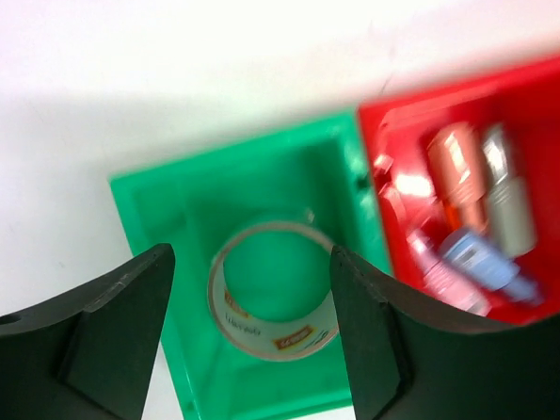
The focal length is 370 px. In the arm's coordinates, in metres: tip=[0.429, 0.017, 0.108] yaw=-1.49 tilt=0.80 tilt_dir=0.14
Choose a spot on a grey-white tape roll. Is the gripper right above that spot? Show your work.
Grey-white tape roll: at (276, 331)
Spot straight below the gripper: (261, 228)
Offset right in the picture ~ 0.008 m
Offset up in the picture ~ -0.073 m
Picture right, in the arm's axes = (cos(yaw), sin(yaw)) = (cos(-1.49), sin(-1.49)) = (0.081, -0.997)
Picture up, in the arm's axes = (-sin(yaw), cos(yaw)) = (0.997, 0.081)
Move = offset right * picture right + offset up * picture up = 0.008 * (0.081, -0.997) + (-0.073) * (0.997, 0.081) = (-0.072, -0.014) m
Target = tip + move = (0.429, 0.017) + (-0.072, -0.014) = (0.357, 0.003) m
Length of the move = sqrt((-0.072)**2 + (-0.014)**2) = 0.073 m
Lined up (within 0.02 m)? 0.073 >= 0.02, so no
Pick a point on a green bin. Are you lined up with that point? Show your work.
Green bin: at (178, 217)
Spot straight below the gripper: (261, 228)
Offset right in the picture ~ -0.053 m
Offset up in the picture ~ 0.006 m
Picture right, in the arm's axes = (cos(yaw), sin(yaw)) = (cos(-1.49), sin(-1.49)) = (0.081, -0.997)
Picture up, in the arm's axes = (-sin(yaw), cos(yaw)) = (0.997, 0.081)
Move = offset right * picture right + offset up * picture up = -0.053 * (0.081, -0.997) + 0.006 * (0.997, 0.081) = (0.002, 0.053) m
Target = tip + move = (0.429, 0.017) + (0.002, 0.053) = (0.431, 0.070) m
Length of the move = sqrt(0.002**2 + 0.053**2) = 0.053 m
Lined up (within 0.02 m)? 0.053 >= 0.02, so no
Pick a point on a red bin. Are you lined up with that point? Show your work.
Red bin: at (412, 136)
Spot straight below the gripper: (261, 228)
Offset right in the picture ~ 0.097 m
Offset up in the picture ~ 0.056 m
Picture right, in the arm's axes = (cos(yaw), sin(yaw)) = (cos(-1.49), sin(-1.49)) = (0.081, -0.997)
Picture up, in the arm's axes = (-sin(yaw), cos(yaw)) = (0.997, 0.081)
Move = offset right * picture right + offset up * picture up = 0.097 * (0.081, -0.997) + 0.056 * (0.997, 0.081) = (0.064, -0.092) m
Target = tip + move = (0.429, 0.017) + (0.064, -0.092) = (0.493, -0.075) m
Length of the move = sqrt(0.064**2 + (-0.092)**2) = 0.112 m
Lined up (within 0.02 m)? 0.112 >= 0.02, so no
